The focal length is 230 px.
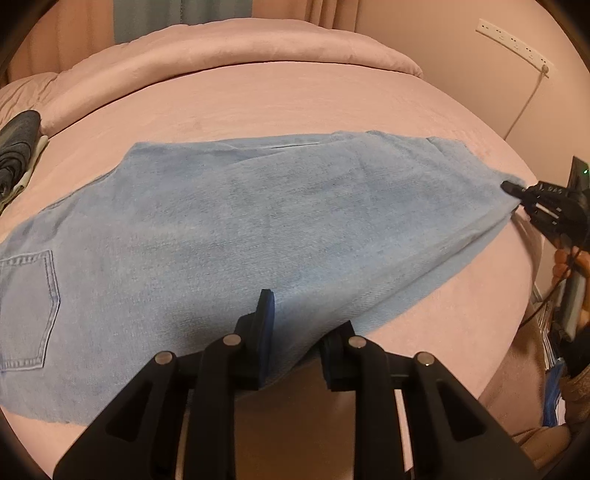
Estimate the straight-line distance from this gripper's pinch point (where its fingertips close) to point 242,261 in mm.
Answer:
38

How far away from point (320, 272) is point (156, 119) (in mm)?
301

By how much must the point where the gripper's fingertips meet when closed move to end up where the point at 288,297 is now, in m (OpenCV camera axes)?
(-0.003, -0.003, -0.008)

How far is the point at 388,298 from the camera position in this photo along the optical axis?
0.132 meters

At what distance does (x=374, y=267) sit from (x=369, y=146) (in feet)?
0.449

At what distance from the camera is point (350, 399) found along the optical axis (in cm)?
9.8

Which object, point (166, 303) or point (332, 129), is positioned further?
point (332, 129)

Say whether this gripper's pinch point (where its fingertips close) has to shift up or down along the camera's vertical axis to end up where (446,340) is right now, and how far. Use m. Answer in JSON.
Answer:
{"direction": "down", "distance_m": 0.034}

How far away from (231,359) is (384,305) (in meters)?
0.101

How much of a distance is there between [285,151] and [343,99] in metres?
0.208

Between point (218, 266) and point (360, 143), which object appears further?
point (360, 143)

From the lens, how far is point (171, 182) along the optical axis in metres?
0.165

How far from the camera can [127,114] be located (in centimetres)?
25.4

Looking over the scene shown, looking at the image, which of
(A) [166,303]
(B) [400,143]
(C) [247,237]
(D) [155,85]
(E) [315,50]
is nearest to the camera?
(A) [166,303]

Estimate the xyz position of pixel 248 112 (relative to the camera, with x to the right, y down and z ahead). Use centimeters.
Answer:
(-6.1, -16.6, 25.5)

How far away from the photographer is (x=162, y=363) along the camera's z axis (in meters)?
0.059

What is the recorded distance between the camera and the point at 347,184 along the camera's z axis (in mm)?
178

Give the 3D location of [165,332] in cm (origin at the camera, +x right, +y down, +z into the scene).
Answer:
(-7.3, 5.2, 10.4)

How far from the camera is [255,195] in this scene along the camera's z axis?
0.161 m

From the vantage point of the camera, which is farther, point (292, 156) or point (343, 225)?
point (292, 156)

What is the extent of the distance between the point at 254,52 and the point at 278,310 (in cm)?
55.3

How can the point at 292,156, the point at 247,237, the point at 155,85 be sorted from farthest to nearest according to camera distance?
1. the point at 155,85
2. the point at 292,156
3. the point at 247,237

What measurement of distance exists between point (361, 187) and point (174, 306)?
0.163 metres

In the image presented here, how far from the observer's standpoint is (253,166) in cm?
17.8

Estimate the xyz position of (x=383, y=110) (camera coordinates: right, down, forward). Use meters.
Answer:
(0.143, -0.211, 0.303)

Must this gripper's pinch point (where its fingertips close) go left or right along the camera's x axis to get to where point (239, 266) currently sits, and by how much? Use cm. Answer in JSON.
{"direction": "left", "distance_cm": 3.3}

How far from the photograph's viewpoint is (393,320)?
0.413 ft
